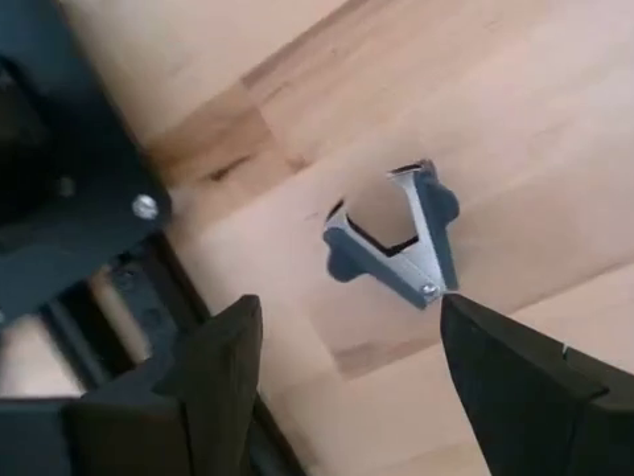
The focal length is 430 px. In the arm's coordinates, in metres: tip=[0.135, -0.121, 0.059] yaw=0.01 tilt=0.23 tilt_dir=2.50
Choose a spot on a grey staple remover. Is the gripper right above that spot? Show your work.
Grey staple remover: at (428, 245)
Going straight down, the gripper lands at: (370, 264)
Gap right in the picture ≈ 0.021 m
Gap up in the picture ≈ 0.008 m
Picture right, in the arm's axes = (cos(yaw), sin(yaw)) = (cos(0.01), sin(0.01)) = (1.000, 0.010)
Picture up, in the arm's axes = (-sin(yaw), cos(yaw)) = (-0.010, 1.000)
Move = gap right × picture right + gap up × picture up = 0.021 × (1.000, 0.010) + 0.008 × (-0.010, 1.000) = (0.021, 0.008) m
New position = tip + move = (0.135, -0.121) + (0.021, 0.008) = (0.156, -0.113) m
Length of the move = √(0.021² + 0.008²) = 0.022 m
Lined up (within 0.02 m)? 0.022 ≥ 0.02, so no
